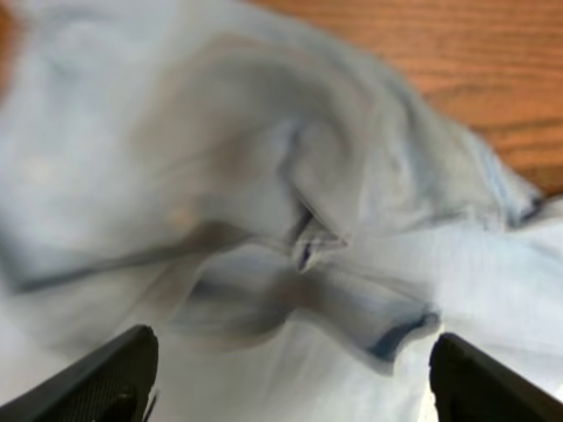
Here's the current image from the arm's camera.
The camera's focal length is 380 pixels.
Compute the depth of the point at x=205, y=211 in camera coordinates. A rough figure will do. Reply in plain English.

From the lens, the point at x=205, y=211 is about 7 in away.

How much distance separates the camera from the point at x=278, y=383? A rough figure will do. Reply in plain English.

The distance between the lens and the point at x=278, y=383 is 8 in.

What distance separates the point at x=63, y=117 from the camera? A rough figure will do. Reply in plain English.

The camera is separated from the point at x=63, y=117 by 7 in.

